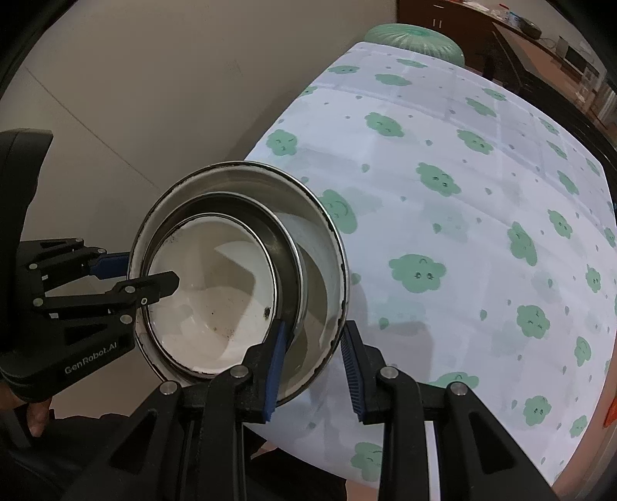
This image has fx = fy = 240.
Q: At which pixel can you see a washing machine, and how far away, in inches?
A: no washing machine visible
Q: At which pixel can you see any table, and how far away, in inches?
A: (482, 192), 10 inches
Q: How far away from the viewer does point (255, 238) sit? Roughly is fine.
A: 6 inches
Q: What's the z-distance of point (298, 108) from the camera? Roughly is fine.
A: 14 inches
